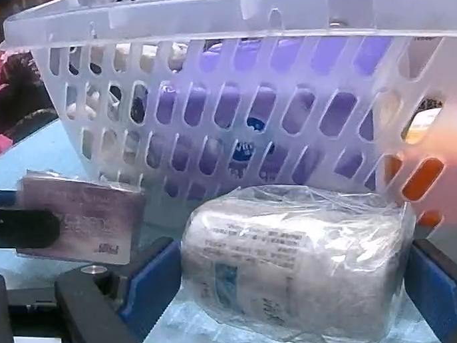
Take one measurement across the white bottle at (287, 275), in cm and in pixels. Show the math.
Physical span ~ 4.4 cm
Edges: (272, 338), (310, 188)
Span in the image = sqrt((310 - 272)**2 + (338 - 188)**2) = 155 px
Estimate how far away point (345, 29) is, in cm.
16.4
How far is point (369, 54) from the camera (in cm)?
17.1
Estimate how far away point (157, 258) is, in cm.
12.0
